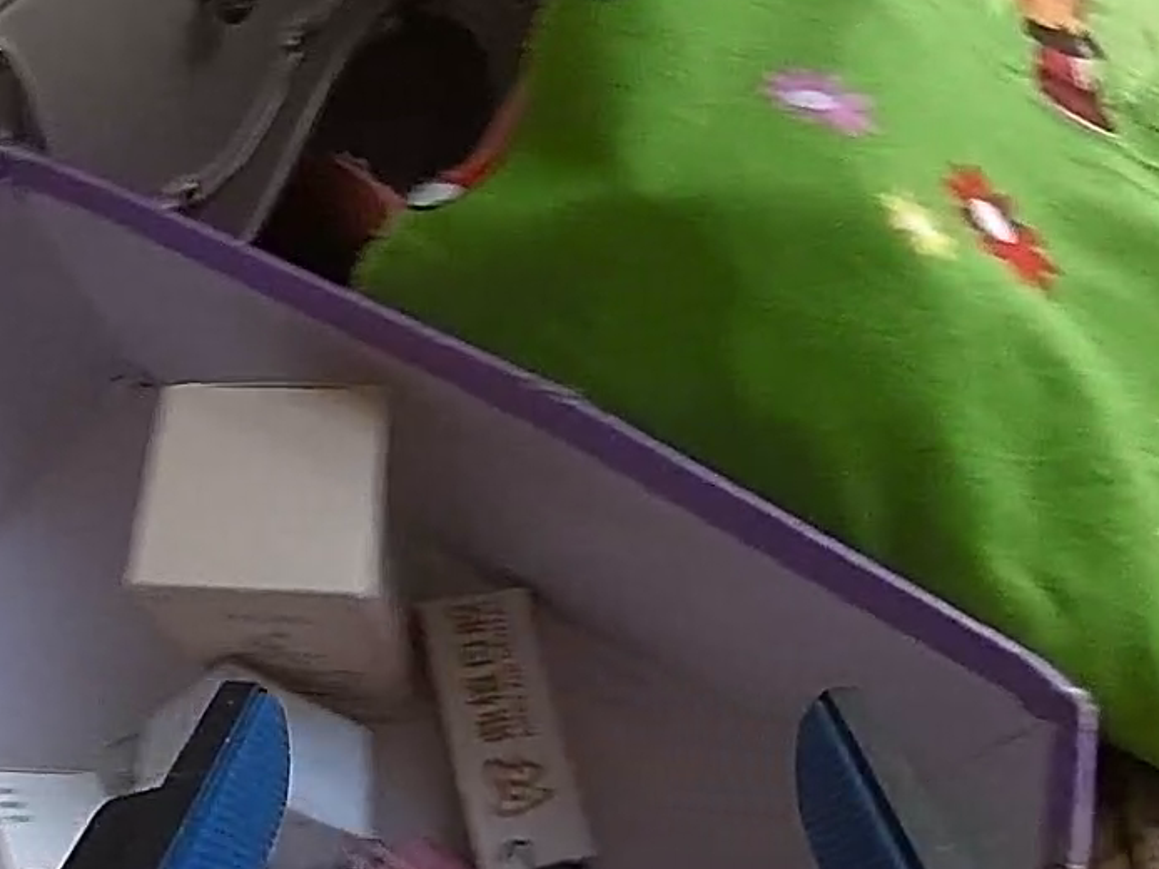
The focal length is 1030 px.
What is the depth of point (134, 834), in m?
0.084
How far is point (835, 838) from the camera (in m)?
0.093
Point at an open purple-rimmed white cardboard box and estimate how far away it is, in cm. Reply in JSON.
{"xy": [607, 431], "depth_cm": 19.9}
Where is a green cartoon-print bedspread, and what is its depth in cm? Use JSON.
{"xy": [890, 315], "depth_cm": 19.1}
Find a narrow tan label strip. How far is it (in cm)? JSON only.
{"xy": [515, 732], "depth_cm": 26.6}
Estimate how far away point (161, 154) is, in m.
0.395
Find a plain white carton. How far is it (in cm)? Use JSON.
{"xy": [264, 523], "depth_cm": 20.8}
